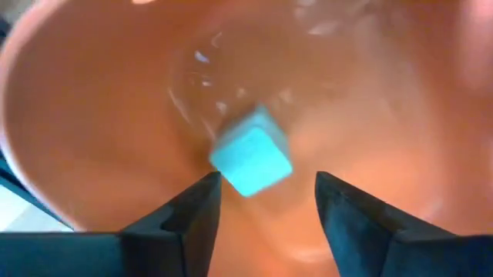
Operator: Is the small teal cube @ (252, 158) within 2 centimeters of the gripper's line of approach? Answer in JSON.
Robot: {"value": true}
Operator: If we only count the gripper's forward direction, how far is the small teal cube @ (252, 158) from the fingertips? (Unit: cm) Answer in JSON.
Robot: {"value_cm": 1.5}
